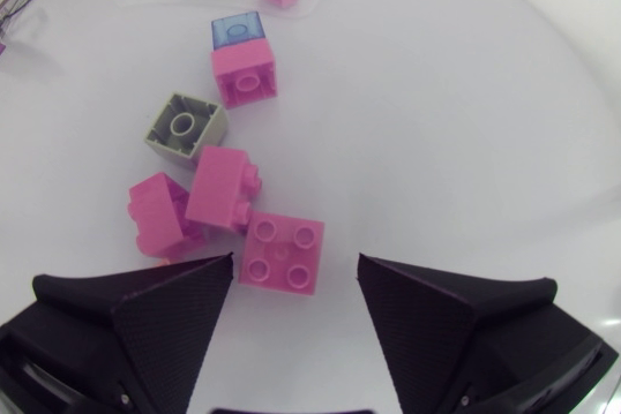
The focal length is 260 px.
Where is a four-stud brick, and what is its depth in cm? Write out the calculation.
Position in the image: (283, 253)
Endpoints: (245, 247), (319, 259)
Size in pixels = sqrt((319 - 245)**2 + (259 - 247)**2) = 75 px
True size ~ 3.1 cm
Depth = focal length * true size / size in pixels = 260 * 3.1 / 75 = 10.7 cm
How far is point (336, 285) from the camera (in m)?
0.119
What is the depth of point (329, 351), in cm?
10.9
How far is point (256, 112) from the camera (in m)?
0.144
